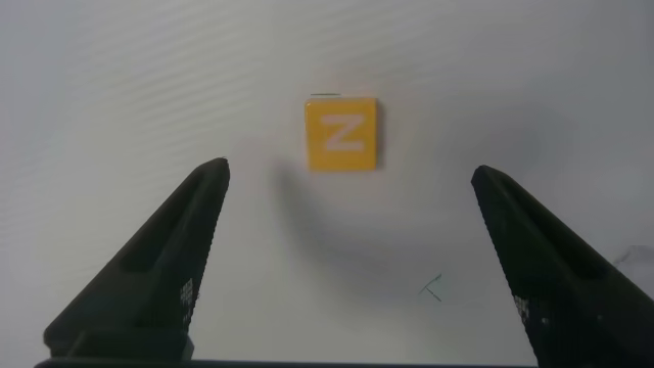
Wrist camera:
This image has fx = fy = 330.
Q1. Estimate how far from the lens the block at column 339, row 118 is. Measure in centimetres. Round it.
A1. Depth: 14 cm.

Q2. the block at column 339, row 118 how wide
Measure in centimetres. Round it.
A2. Around 3 cm across.

